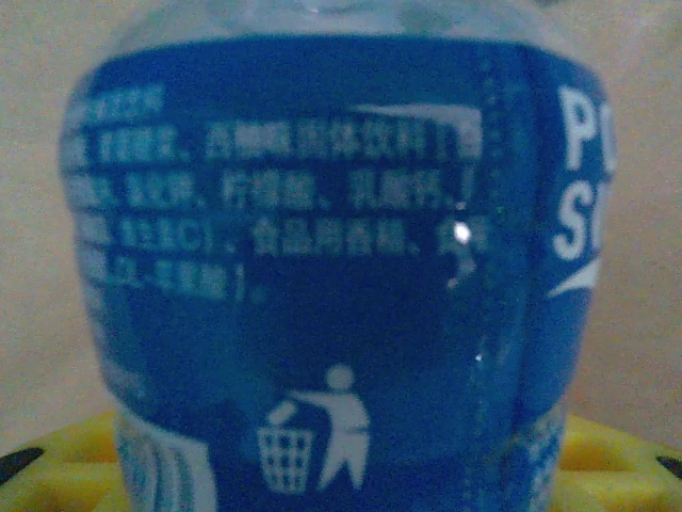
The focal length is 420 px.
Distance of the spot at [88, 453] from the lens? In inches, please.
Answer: 2.5 in or so.
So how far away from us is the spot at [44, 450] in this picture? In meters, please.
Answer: Somewhere near 0.064 m.
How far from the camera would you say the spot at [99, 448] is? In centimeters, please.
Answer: I'd say 6.7 cm.
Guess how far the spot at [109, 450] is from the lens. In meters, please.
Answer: Looks like 0.069 m.
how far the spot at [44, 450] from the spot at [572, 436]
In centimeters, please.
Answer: Around 8.6 cm, point to point.
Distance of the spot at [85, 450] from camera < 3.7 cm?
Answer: no
